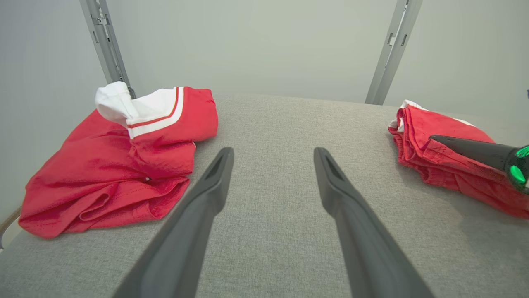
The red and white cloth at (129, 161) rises 10.5 cm from the work surface.
